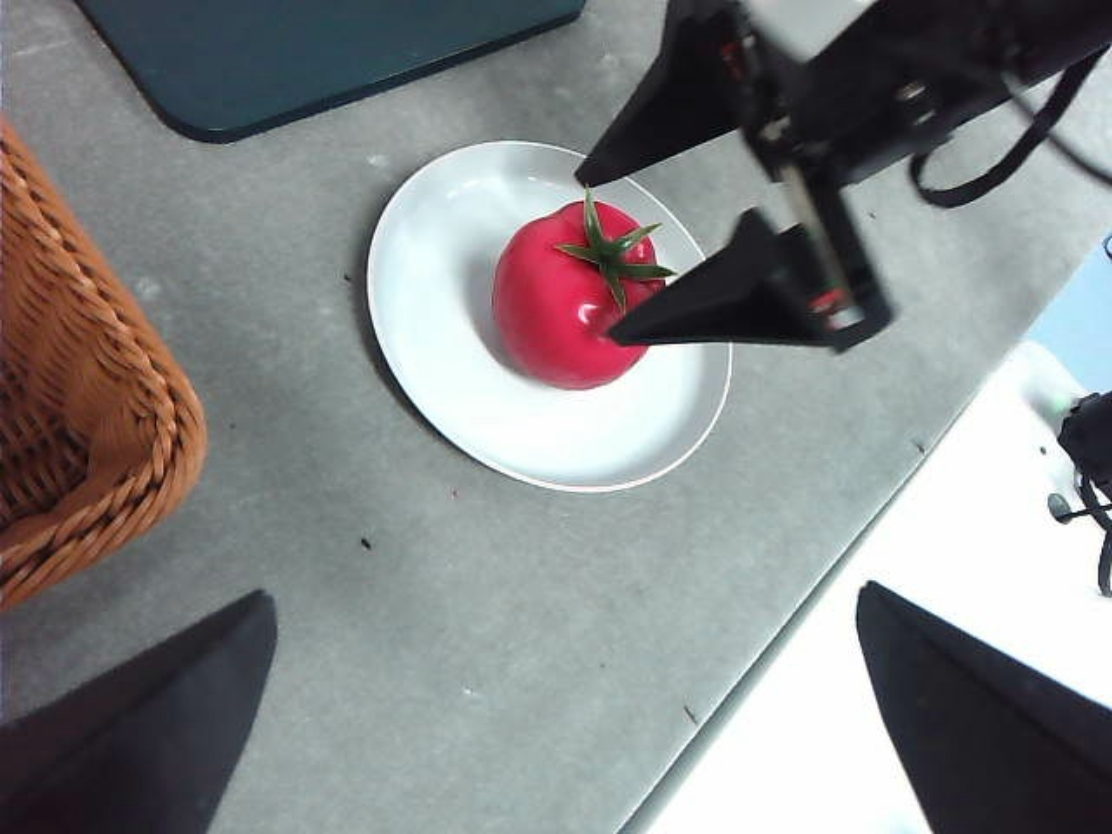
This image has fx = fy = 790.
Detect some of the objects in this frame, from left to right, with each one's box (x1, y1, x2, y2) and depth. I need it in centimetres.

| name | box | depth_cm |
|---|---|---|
| brown wicker basket | [0, 115, 207, 608] | 26.9 |
| dark green tray | [76, 0, 584, 142] | 36.6 |
| white plate | [367, 141, 731, 492] | 38.2 |
| red tomato | [493, 202, 671, 389] | 33.1 |

